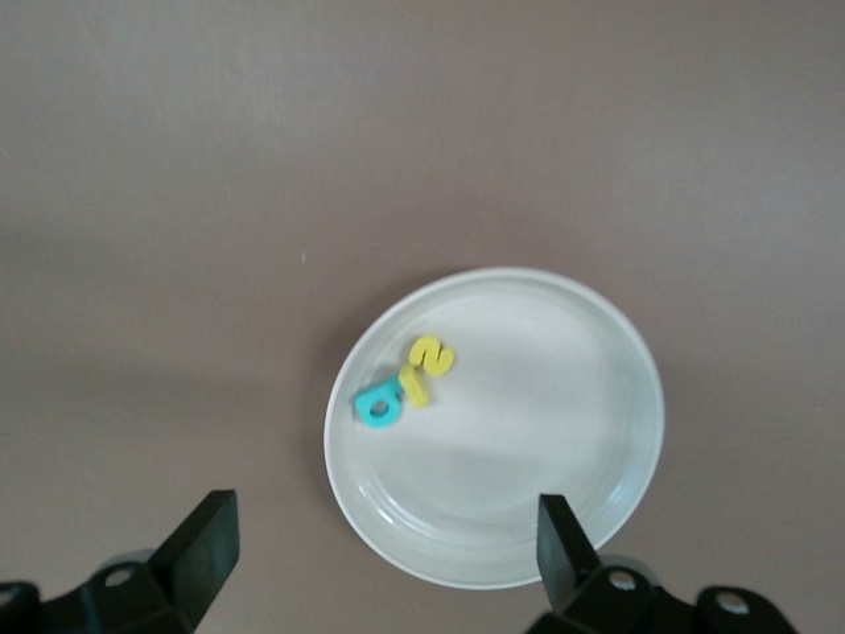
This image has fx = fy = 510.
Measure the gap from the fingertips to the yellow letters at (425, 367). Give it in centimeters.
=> 13.8 centimeters
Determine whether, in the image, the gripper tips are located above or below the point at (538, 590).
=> above
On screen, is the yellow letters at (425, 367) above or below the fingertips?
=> above
